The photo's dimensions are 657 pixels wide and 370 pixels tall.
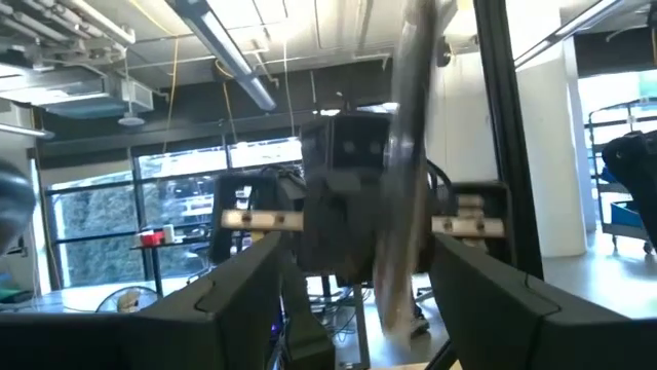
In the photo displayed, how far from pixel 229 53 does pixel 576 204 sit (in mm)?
3927

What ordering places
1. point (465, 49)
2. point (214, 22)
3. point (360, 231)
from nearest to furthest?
point (360, 231) < point (214, 22) < point (465, 49)

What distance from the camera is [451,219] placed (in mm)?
203

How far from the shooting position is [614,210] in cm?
382.6

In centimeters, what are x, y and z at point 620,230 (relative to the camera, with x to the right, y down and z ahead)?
(331.3, 48.7, 375.7)

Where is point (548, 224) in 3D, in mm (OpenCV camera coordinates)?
(2498, 418, 3776)

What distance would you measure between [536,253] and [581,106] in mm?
4549

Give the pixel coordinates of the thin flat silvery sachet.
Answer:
[402, 154]

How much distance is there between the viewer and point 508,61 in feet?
1.626

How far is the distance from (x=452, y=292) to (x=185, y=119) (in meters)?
4.866

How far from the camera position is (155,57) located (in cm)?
380.5

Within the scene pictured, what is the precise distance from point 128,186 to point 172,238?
3.719 ft

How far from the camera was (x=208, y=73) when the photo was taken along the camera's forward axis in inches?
169.04

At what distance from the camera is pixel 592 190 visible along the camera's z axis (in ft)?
13.106

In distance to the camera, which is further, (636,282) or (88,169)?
(88,169)

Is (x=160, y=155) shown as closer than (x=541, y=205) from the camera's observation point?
No

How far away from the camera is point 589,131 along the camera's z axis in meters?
4.018

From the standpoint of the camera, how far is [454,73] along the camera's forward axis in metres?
4.128
